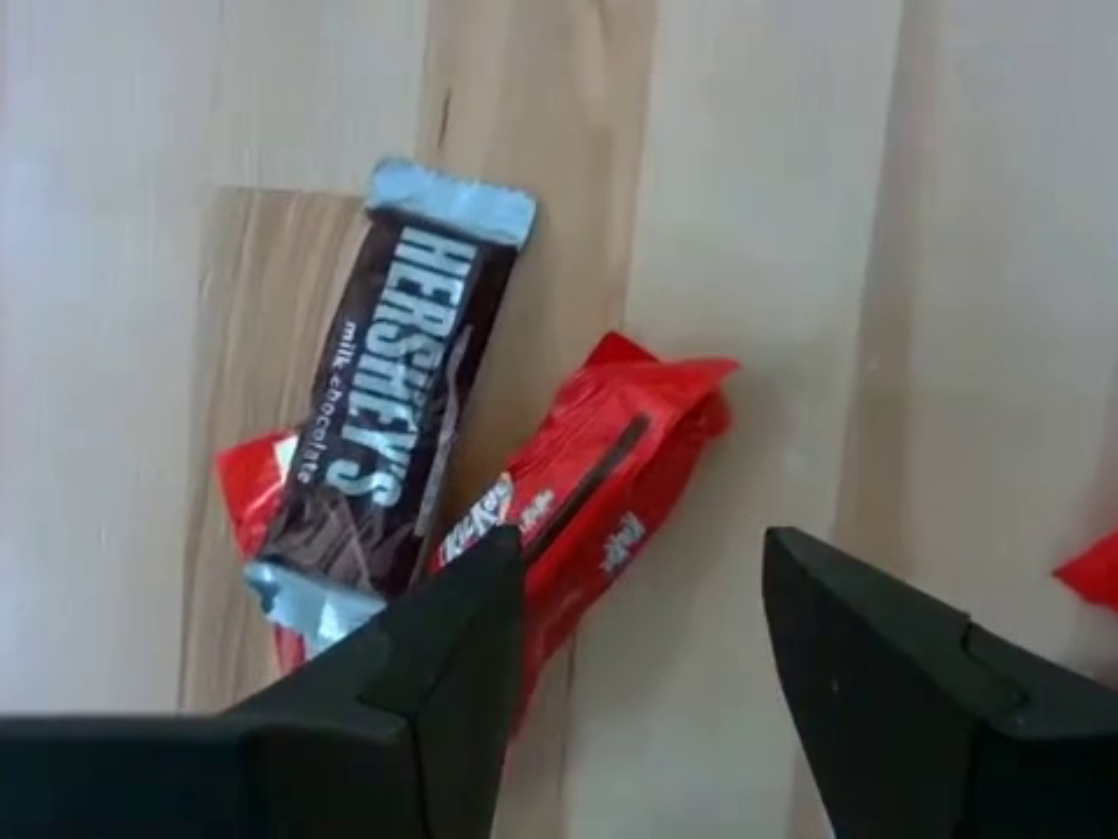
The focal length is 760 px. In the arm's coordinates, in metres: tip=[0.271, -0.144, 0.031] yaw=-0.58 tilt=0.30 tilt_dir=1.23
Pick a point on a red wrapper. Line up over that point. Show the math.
Red wrapper: at (576, 518)
Spot straight below the gripper: (645, 526)
Offset right in the image ≈ -0.012 m
Offset up in the image ≈ 0.002 m
Image right, in the arm's axes = (cos(yaw), sin(yaw)) = (cos(-0.58), sin(-0.58)) = (0.836, -0.548)
Image up, in the arm's axes = (-sin(yaw), cos(yaw)) = (0.548, 0.836)
Move = offset right × image right + offset up × image up = -0.012 × (0.836, -0.548) + 0.002 × (0.548, 0.836) = (-0.009, 0.008) m
Goal = tip + move = (0.271, -0.144) + (-0.009, 0.008) = (0.262, -0.136) m
Distance to move = √((-0.009)² + 0.008²) = 0.012 m
Lined up already (within 0.02 m)? 0.012 < 0.02, so yes
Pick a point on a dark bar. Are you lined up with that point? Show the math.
Dark bar: at (390, 399)
Spot straight below the gripper: (645, 526)
Offset right in the image ≈ -0.046 m
Offset up in the image ≈ 0.023 m
Image right, in the arm's axes = (cos(yaw), sin(yaw)) = (cos(-0.58), sin(-0.58)) = (0.836, -0.548)
Image up, in the arm's axes = (-sin(yaw), cos(yaw)) = (0.548, 0.836)
Move = offset right × image right + offset up × image up = -0.046 × (0.836, -0.548) + 0.023 × (0.548, 0.836) = (-0.026, 0.044) m
Goal = tip + move = (0.271, -0.144) + (-0.026, 0.044) = (0.245, -0.100) m
Distance to move = √((-0.026)² + 0.044²) = 0.051 m
Lined up (within 0.02 m)? 0.051 ≥ 0.02, so no
